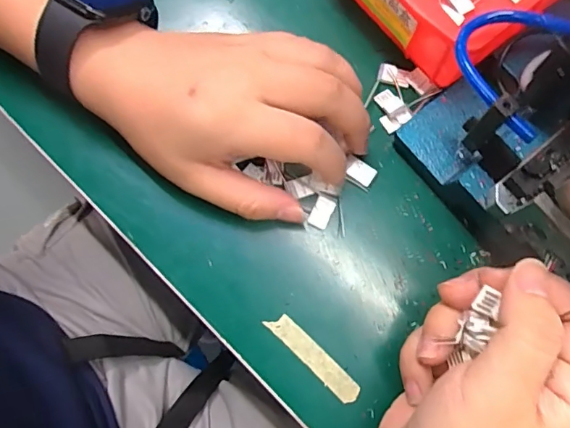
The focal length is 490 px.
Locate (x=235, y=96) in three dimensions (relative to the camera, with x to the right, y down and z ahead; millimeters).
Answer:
(-24, -57, 239)

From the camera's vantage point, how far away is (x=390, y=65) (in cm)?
30.6

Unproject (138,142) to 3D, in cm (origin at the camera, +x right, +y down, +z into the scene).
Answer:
(-7.8, -3.8, 26.7)

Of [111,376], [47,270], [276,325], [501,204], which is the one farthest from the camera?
[47,270]

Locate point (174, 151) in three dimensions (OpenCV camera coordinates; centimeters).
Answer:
(-5.7, -3.2, 25.6)

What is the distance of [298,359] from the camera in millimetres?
274

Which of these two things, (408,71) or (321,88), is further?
(408,71)

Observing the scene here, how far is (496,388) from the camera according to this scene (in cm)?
17.7

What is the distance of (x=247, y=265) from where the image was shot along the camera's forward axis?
286 millimetres

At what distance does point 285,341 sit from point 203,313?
49mm

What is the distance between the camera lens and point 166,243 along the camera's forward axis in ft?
0.969

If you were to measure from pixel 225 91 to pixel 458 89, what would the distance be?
14.4 centimetres

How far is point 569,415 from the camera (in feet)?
0.591

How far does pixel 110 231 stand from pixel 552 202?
0.416m

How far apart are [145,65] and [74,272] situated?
0.301m

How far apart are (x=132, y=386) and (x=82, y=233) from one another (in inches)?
6.27

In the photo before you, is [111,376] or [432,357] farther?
[111,376]

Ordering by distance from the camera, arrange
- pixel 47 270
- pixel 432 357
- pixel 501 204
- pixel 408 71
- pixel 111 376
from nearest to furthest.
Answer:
pixel 432 357, pixel 501 204, pixel 408 71, pixel 111 376, pixel 47 270

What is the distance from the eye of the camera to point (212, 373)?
52.2cm

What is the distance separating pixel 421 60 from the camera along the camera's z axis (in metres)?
0.308

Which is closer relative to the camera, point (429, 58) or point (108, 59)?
point (108, 59)

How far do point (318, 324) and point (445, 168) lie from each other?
0.381ft

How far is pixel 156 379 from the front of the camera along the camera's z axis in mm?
483
